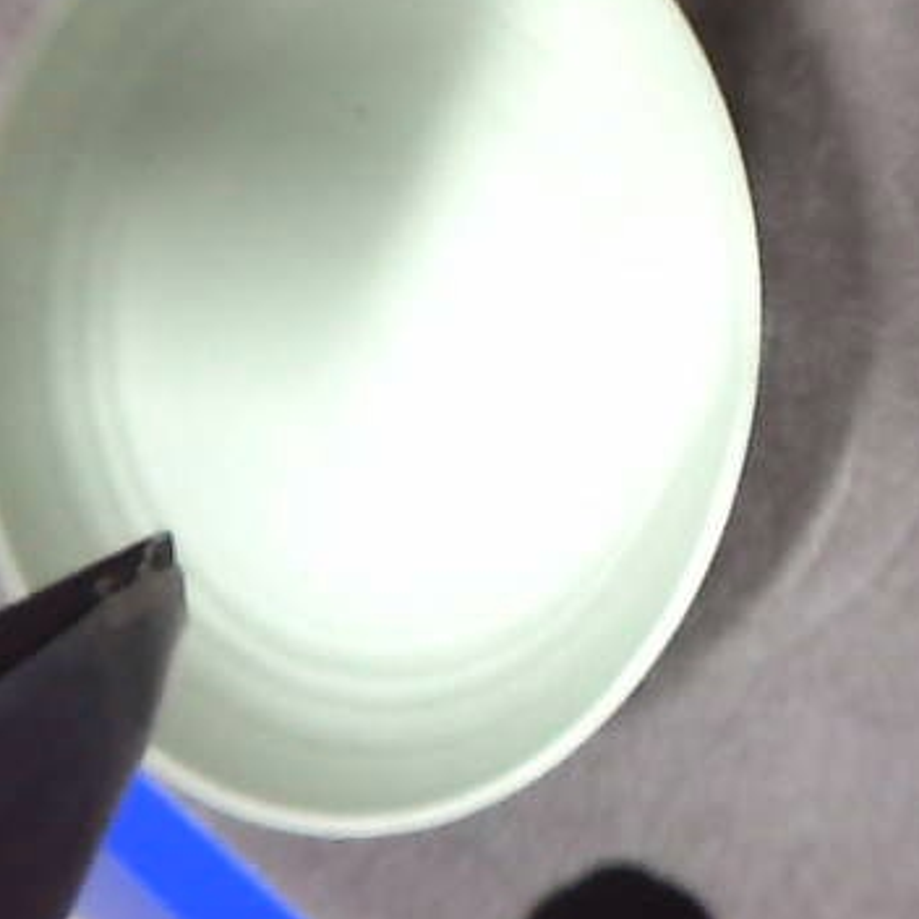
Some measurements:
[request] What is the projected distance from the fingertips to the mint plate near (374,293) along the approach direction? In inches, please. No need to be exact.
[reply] The mint plate near (374,293): 5 in.
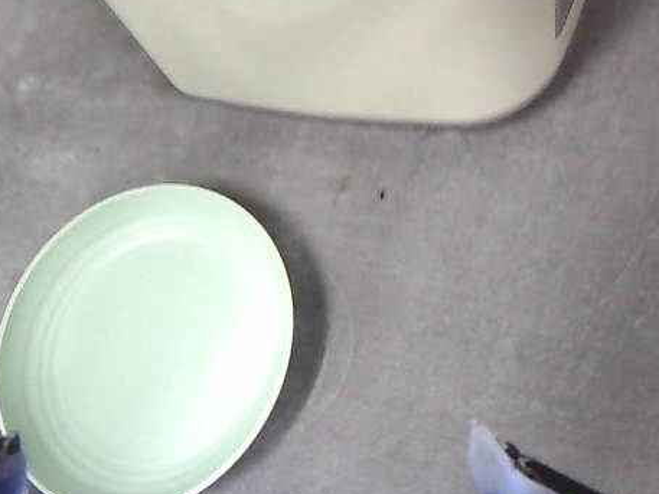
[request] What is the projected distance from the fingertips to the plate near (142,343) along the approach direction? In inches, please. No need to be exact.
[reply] The plate near (142,343): 10 in.
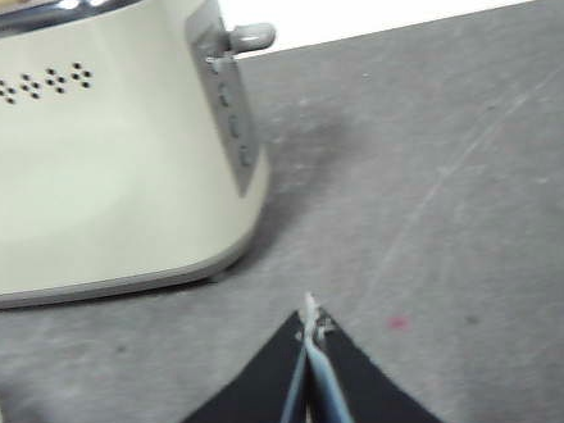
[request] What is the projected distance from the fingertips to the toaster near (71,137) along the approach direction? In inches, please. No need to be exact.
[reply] The toaster near (71,137): 7 in.
